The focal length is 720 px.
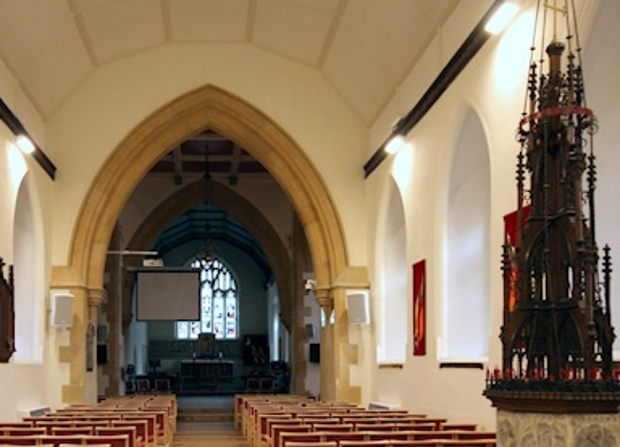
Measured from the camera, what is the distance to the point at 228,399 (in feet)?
65.7

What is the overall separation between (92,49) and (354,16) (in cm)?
441

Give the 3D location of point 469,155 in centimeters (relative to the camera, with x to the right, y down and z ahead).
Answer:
(205, -86, 990)

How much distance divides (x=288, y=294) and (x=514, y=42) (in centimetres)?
1318

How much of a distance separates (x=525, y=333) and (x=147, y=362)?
24016 mm

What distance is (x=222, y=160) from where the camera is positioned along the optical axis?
19.2 m

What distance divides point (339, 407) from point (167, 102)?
20.7ft

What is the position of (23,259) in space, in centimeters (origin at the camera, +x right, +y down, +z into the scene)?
(-484, 59, 1160)

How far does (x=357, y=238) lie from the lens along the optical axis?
13.6 metres

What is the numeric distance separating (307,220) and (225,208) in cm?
717

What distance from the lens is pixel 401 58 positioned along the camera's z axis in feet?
36.5

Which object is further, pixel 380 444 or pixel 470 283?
pixel 470 283

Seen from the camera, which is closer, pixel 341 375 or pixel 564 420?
pixel 564 420

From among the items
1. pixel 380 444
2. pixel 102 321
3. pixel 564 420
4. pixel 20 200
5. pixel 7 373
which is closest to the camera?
pixel 564 420

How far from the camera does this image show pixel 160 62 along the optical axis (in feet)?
43.2

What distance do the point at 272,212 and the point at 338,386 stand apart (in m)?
8.36

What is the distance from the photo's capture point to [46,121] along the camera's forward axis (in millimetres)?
12626

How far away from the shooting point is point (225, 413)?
49.4 ft

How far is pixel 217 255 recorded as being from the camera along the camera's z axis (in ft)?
92.3

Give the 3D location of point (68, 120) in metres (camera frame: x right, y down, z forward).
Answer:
(-4.42, -1.88, 12.86)

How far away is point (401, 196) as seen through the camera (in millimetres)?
11586

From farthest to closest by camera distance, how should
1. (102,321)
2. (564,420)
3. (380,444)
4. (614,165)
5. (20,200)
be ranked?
(102,321) > (20,200) > (614,165) > (380,444) > (564,420)

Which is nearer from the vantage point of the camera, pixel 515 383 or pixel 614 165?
pixel 515 383
